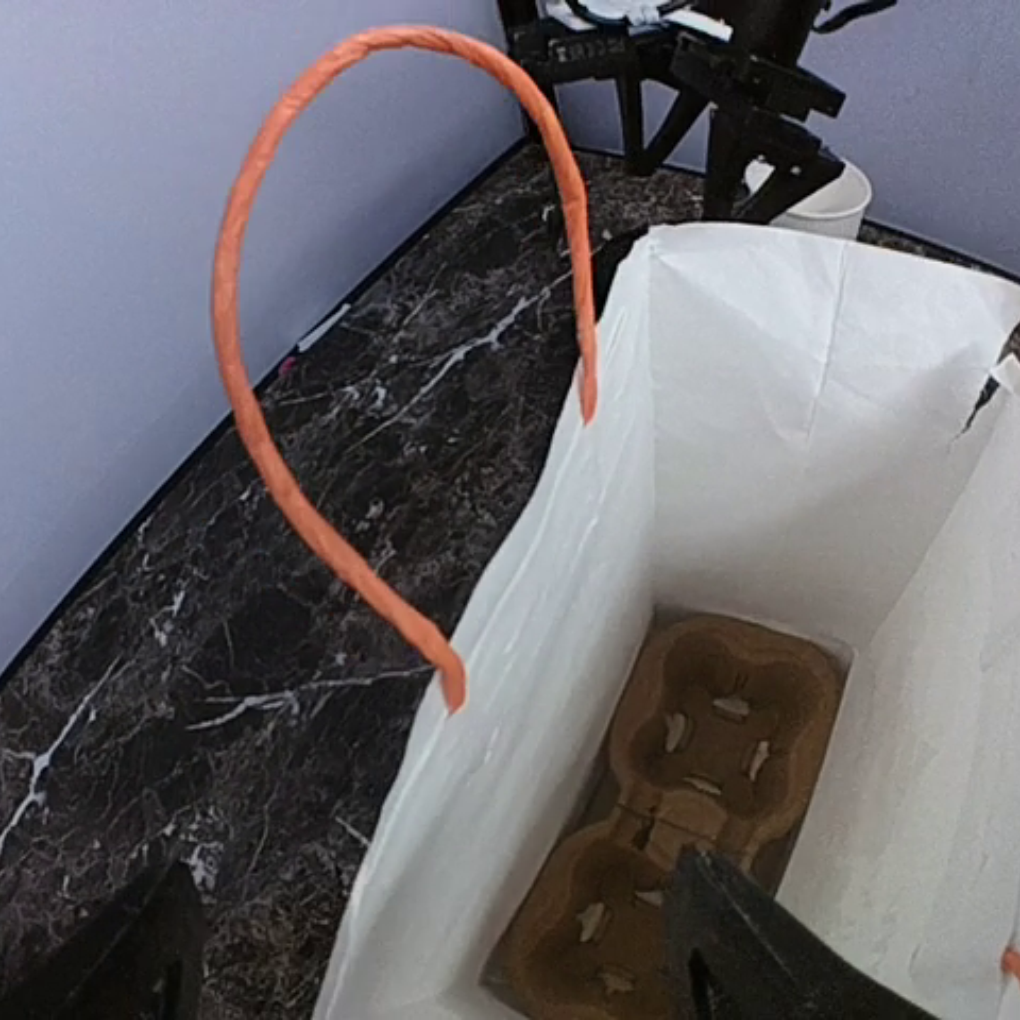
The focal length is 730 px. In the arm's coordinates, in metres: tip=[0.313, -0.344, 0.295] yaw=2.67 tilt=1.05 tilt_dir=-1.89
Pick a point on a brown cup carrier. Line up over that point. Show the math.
Brown cup carrier: at (721, 727)
Where the gripper would land: (582, 935)
Offset right in the image ≈ 0.082 m
Offset up in the image ≈ 0.095 m
Image right, in the arm's axes = (cos(yaw), sin(yaw)) = (cos(2.67), sin(2.67)) = (-0.891, 0.454)
Image up, in the arm's axes = (-sin(yaw), cos(yaw)) = (-0.454, -0.891)
Move = offset right × image right + offset up × image up = 0.082 × (-0.891, 0.454) + 0.095 × (-0.454, -0.891) = (-0.116, -0.047) m
Target = tip + move = (0.313, -0.344) + (-0.116, -0.047) = (0.197, -0.391) m
Distance to move = √((-0.116)² + (-0.047)²) = 0.125 m
Lined up already (within 0.02 m)? 0.125 ≥ 0.02, so no
